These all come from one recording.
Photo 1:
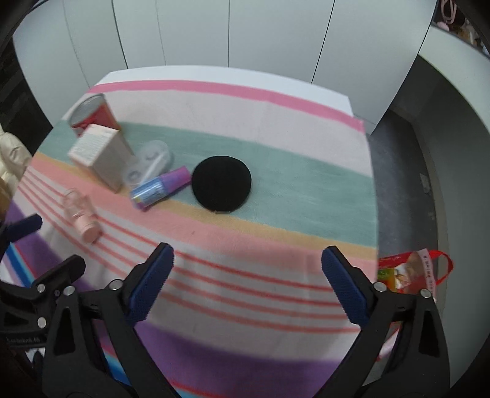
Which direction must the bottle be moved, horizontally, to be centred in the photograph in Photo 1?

right

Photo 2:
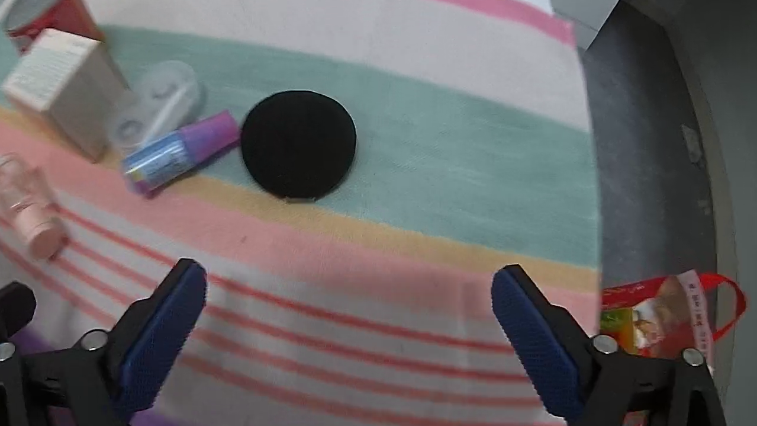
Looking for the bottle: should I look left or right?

left

